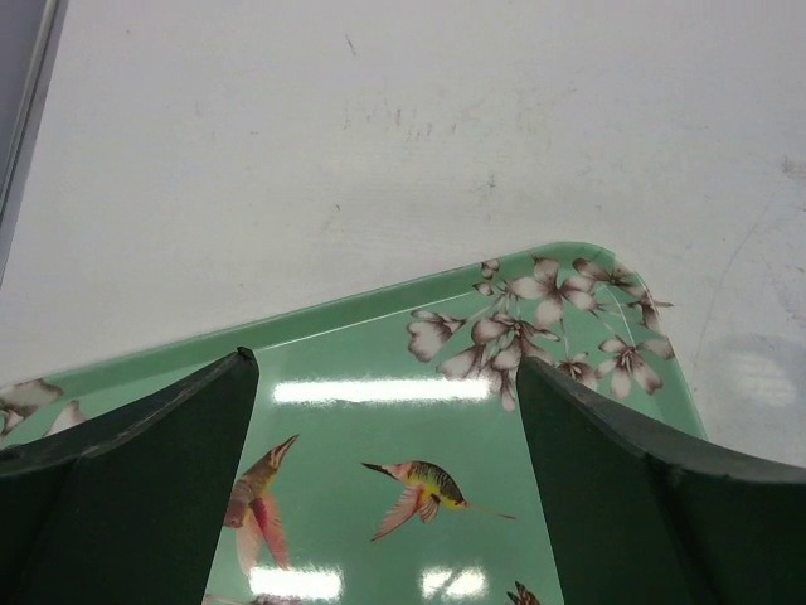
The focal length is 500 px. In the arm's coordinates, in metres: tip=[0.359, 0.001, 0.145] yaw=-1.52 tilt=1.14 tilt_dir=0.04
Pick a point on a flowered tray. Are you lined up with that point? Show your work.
Flowered tray: at (378, 322)
Where the gripper would land if lowered vertically: (387, 398)
Error right in the picture ≈ -0.006 m
Error up in the picture ≈ 0.042 m
Picture right, in the arm's axes = (cos(yaw), sin(yaw)) = (cos(-1.52), sin(-1.52)) = (0.051, -0.999)
Picture up, in the arm's axes = (-sin(yaw), cos(yaw)) = (0.999, 0.051)
Move = error right × picture right + error up × picture up = -0.006 × (0.051, -0.999) + 0.042 × (0.999, 0.051) = (0.042, 0.008) m
Goal = tip + move = (0.359, 0.001) + (0.042, 0.008) = (0.401, 0.009) m
Distance to move = √(0.042² + 0.008²) = 0.043 m
Lined up (within 0.02 m)? 0.043 ≥ 0.02, so no
